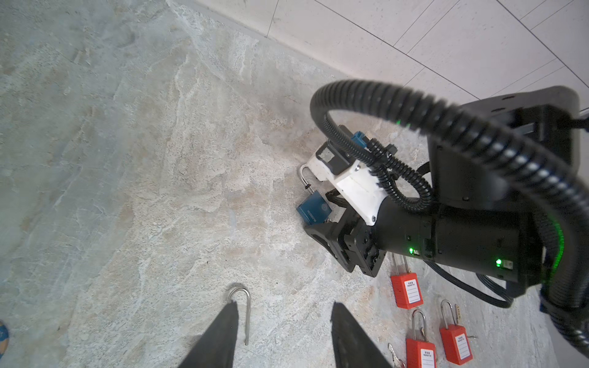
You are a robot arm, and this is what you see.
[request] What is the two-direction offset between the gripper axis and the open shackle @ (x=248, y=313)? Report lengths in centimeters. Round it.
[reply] 4 cm left, 14 cm down
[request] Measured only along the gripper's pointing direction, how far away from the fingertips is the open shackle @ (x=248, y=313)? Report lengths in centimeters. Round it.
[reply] Approximately 10 cm
